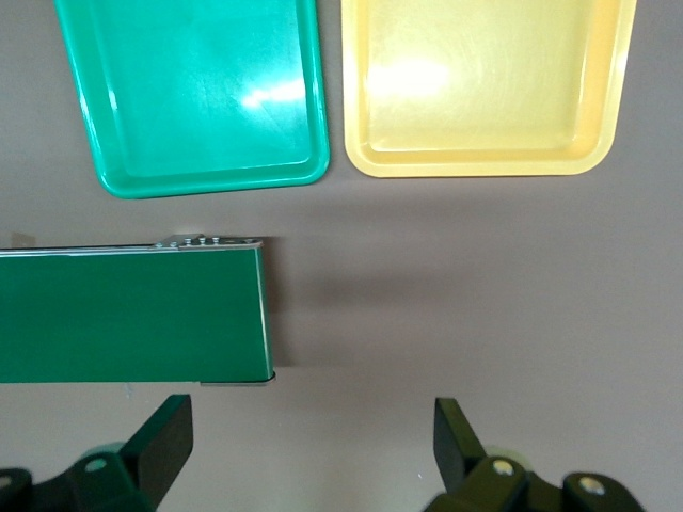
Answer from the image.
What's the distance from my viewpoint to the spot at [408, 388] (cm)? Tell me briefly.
The depth of the spot at [408, 388] is 52cm.
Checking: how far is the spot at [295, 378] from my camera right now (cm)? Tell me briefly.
The spot at [295, 378] appears at a camera distance of 53cm.
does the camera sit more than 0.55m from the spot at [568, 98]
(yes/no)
No
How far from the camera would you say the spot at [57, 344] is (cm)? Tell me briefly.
The range from the camera to the spot at [57, 344] is 45cm.
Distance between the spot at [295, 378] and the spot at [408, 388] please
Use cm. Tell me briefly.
The distance separating the spot at [295, 378] and the spot at [408, 388] is roughly 14cm.
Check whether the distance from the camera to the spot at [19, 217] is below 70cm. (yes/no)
Yes
